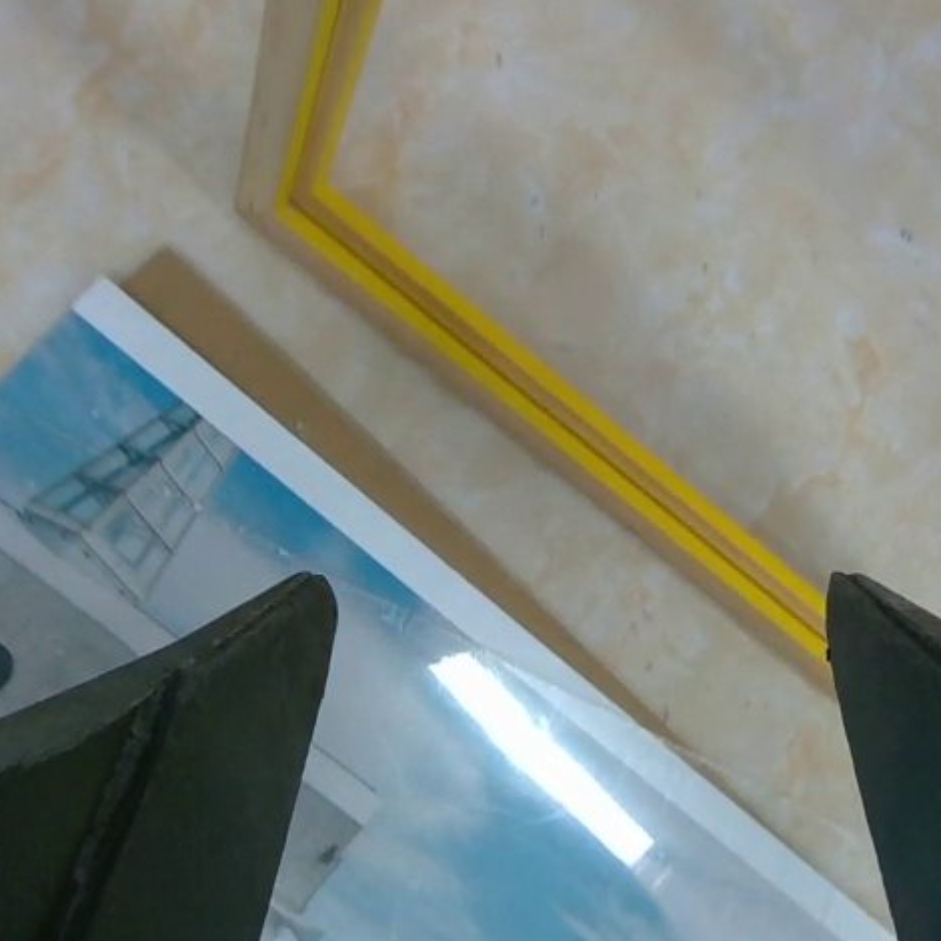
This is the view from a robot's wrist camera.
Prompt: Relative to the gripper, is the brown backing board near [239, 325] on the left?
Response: yes

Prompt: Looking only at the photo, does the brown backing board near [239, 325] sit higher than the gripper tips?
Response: yes

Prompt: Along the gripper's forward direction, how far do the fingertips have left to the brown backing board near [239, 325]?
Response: 5.8 inches

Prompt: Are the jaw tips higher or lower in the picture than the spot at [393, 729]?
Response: higher

